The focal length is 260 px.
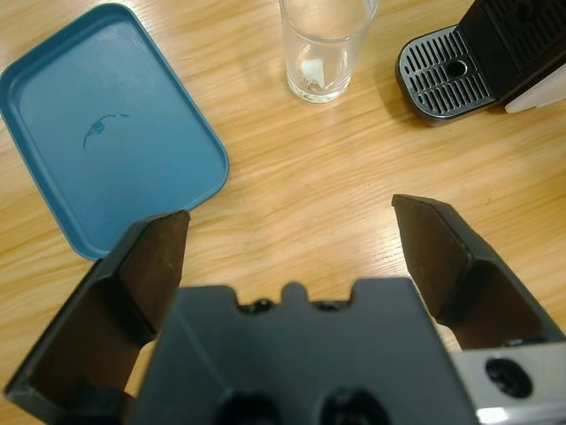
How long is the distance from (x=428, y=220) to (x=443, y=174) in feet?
0.667

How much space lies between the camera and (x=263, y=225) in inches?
10.05

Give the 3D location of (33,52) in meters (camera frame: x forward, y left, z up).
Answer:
(0.259, 0.266, 0.184)

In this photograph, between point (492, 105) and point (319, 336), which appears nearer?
point (319, 336)

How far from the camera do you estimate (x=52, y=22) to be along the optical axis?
274mm

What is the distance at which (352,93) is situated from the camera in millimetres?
266

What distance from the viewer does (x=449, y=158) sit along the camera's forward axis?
0.260 m

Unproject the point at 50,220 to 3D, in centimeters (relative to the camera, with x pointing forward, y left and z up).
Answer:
(25.6, 23.5, 0.9)

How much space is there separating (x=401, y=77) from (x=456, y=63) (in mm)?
55

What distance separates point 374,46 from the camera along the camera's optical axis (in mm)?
270

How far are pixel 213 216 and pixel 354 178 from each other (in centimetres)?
14.3

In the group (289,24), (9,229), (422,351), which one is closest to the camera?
(422,351)

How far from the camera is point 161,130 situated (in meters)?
0.262

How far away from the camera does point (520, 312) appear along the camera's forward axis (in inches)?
2.41

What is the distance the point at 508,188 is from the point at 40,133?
0.474 meters

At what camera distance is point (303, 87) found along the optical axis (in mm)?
247

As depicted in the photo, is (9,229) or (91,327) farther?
(9,229)

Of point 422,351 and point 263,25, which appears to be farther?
point 263,25

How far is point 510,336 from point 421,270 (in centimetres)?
3.5

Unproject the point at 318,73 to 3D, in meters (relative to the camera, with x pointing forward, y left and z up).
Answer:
(0.220, -0.025, 0.130)

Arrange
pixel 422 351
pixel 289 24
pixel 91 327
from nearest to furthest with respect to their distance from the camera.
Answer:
pixel 422 351 → pixel 91 327 → pixel 289 24

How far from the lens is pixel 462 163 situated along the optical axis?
10.21 inches

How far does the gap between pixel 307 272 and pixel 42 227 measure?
264mm
